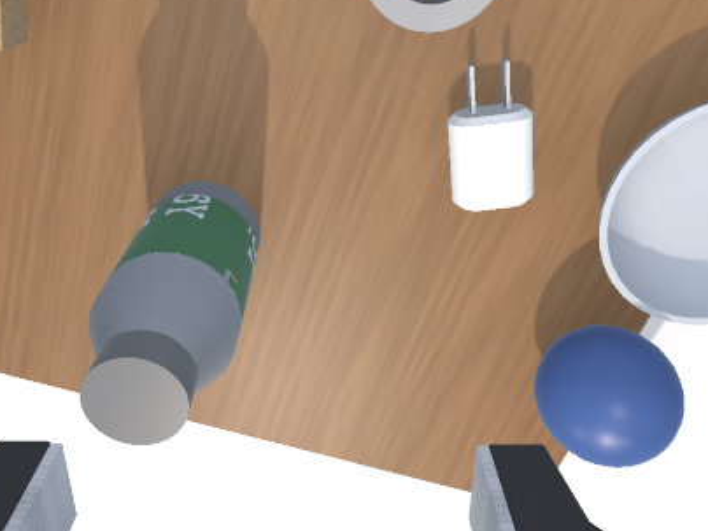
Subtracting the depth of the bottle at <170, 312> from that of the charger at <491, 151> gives 5.1 cm.
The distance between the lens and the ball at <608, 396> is 25.6 cm.
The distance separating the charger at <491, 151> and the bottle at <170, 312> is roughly 12.9 cm.
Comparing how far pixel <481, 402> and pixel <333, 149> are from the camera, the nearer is pixel <333, 149>.
